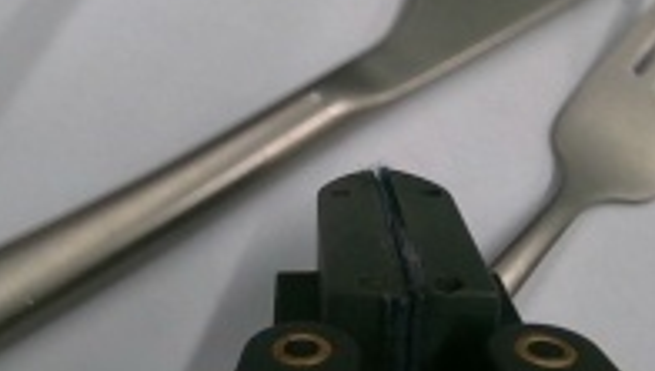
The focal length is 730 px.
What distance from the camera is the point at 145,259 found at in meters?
0.111

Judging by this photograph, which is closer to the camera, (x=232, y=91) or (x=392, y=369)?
(x=392, y=369)

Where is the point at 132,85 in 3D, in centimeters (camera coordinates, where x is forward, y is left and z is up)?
(12.8, 3.5, 1.8)

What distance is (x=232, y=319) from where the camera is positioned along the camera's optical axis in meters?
0.109

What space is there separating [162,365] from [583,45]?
0.097 meters

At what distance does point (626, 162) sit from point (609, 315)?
2.9 cm

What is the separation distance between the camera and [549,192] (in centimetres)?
12.4

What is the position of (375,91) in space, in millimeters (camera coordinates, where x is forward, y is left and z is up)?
(127, -8, 16)

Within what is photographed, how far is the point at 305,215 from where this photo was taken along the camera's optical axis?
118mm

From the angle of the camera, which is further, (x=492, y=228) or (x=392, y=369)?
(x=492, y=228)

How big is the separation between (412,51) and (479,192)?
0.095 ft

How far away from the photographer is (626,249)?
0.393ft

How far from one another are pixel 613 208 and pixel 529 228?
16 millimetres

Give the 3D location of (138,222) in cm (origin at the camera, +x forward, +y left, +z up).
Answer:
(11.2, 2.9, -0.6)

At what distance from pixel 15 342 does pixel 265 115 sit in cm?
5.3

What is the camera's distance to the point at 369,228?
0.284 feet

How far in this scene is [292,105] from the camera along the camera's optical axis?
0.411ft

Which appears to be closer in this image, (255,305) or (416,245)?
(416,245)

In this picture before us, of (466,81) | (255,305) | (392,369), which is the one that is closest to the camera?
(392,369)

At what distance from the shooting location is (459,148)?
4.97 inches

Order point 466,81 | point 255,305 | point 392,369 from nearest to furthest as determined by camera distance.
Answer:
point 392,369 → point 255,305 → point 466,81

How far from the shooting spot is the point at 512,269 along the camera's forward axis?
0.116 metres

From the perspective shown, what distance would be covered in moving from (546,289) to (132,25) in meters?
0.087
